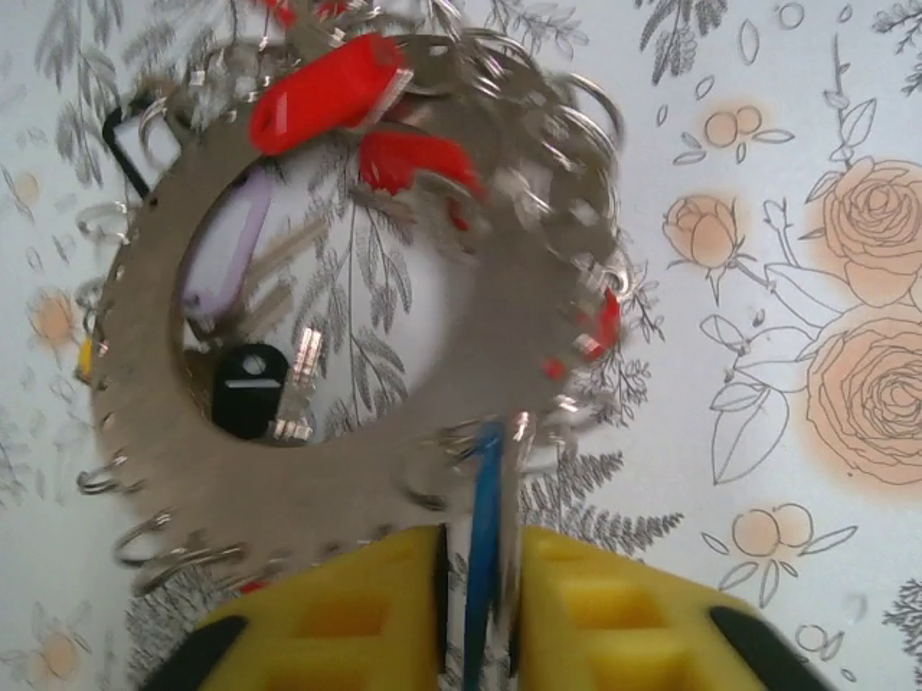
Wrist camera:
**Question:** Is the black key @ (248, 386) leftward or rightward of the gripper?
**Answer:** left

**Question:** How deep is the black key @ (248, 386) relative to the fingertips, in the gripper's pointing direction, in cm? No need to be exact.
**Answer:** 6

